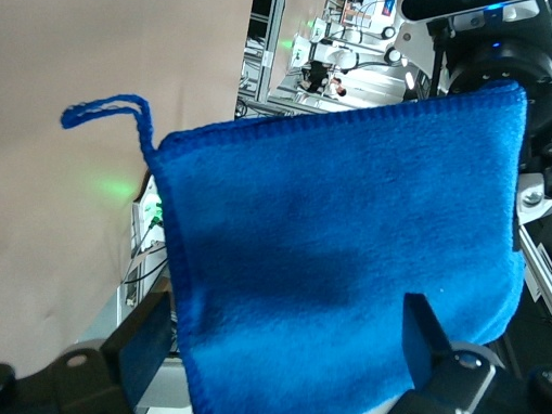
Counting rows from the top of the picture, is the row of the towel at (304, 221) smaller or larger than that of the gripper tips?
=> smaller
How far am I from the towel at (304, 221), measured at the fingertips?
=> 0.043 metres
